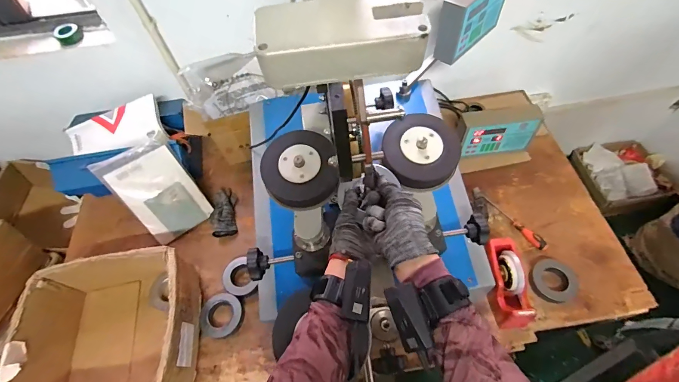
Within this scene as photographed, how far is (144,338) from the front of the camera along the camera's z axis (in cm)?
83.6

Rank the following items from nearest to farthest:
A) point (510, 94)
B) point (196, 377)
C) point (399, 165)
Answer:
point (399, 165)
point (196, 377)
point (510, 94)

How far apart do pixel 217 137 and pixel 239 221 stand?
25.7 centimetres

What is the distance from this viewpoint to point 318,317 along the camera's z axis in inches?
16.32

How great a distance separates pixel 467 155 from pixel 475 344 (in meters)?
0.783

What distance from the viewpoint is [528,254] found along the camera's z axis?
893 mm

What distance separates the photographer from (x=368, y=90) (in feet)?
2.999

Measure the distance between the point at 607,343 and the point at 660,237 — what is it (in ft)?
1.609

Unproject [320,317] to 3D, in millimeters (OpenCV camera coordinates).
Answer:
(-24, 158, 413)

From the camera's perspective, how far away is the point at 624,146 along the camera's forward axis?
1.570m

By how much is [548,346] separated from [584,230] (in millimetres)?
665

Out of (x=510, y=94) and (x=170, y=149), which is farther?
(x=510, y=94)

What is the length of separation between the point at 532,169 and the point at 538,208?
0.124m

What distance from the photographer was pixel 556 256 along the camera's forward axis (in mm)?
916

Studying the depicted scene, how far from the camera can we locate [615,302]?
83.1cm

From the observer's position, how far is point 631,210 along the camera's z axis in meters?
1.432

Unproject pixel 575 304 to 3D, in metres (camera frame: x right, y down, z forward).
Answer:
(0.567, 0.272, 0.797)

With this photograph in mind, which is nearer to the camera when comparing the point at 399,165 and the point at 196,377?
the point at 399,165

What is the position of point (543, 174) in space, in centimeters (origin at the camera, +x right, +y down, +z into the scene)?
(60.8, -4.9, 98.9)

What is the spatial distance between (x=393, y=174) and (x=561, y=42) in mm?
913

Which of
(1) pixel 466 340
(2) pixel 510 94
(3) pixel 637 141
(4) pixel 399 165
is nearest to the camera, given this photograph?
(1) pixel 466 340

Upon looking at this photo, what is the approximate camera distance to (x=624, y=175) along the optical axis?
4.856ft

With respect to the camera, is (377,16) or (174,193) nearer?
(377,16)
